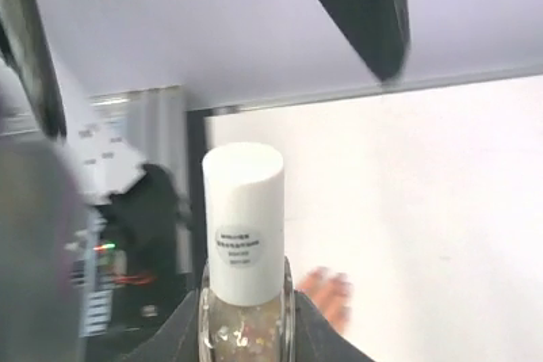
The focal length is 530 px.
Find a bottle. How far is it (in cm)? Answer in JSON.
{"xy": [247, 289], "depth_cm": 10.3}
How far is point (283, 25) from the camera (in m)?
0.77
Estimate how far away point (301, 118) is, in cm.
78.2
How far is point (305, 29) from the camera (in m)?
0.78
